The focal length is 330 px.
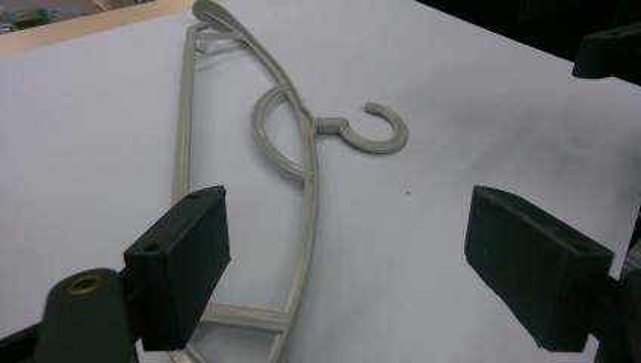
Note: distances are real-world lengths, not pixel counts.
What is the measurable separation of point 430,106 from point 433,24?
0.20 metres

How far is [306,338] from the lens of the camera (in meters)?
0.17

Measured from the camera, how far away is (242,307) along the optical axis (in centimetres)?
18.0

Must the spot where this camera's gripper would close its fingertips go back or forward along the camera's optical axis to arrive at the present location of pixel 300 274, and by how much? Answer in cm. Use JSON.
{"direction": "forward", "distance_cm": 8.2}

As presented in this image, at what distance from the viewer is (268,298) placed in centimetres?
18.5

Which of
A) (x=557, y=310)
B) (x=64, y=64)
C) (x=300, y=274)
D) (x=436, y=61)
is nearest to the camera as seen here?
(x=557, y=310)

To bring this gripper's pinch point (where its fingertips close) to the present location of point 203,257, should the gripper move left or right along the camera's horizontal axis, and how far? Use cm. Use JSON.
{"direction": "left", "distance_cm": 3.8}

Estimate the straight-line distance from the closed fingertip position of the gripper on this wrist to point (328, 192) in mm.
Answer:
127

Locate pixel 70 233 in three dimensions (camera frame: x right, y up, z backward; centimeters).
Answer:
(-15.1, -3.1, -19.6)

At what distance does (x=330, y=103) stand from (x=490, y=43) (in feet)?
0.89

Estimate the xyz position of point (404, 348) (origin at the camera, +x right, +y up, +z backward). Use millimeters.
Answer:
(45, -90, -176)

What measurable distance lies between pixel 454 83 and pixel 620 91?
8.04 inches

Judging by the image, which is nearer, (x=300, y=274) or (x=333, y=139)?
(x=300, y=274)

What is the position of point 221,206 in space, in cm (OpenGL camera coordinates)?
(-2.8, -0.7, -9.2)

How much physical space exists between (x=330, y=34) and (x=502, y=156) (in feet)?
0.81

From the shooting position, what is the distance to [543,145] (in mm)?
303

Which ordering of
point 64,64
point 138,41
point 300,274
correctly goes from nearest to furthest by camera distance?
point 300,274
point 64,64
point 138,41

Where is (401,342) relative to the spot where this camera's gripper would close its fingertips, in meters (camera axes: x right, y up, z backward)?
(0.034, -0.080, -0.064)

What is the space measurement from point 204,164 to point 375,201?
130 millimetres

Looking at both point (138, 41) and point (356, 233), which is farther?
point (138, 41)

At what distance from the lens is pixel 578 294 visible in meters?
0.07

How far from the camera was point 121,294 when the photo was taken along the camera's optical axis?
61mm

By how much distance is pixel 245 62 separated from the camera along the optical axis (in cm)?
34.1

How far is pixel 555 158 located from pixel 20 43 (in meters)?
0.53

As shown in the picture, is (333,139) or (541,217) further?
(333,139)

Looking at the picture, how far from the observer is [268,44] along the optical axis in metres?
0.37

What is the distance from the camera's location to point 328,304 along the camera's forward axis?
187 mm
